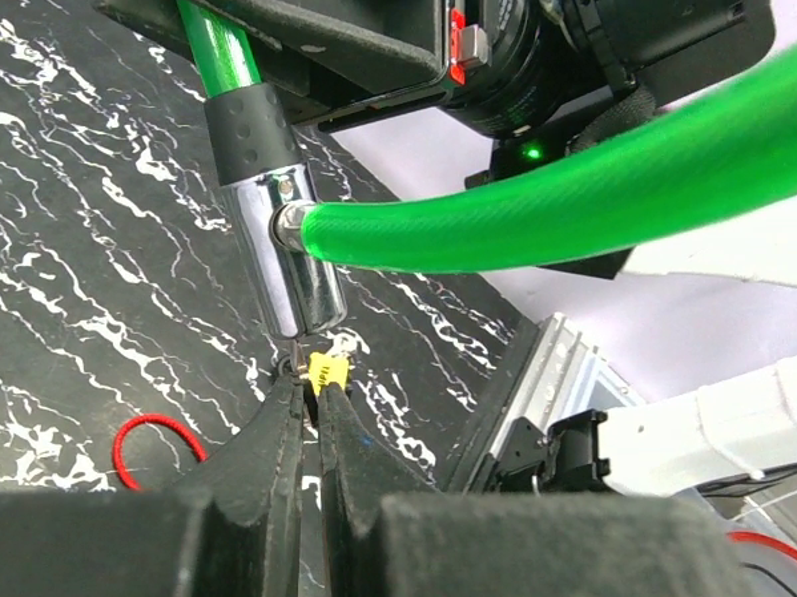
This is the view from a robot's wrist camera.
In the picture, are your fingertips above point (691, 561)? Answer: yes
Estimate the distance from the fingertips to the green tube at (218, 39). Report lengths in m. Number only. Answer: 0.086
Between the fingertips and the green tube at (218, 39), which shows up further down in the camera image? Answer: the fingertips
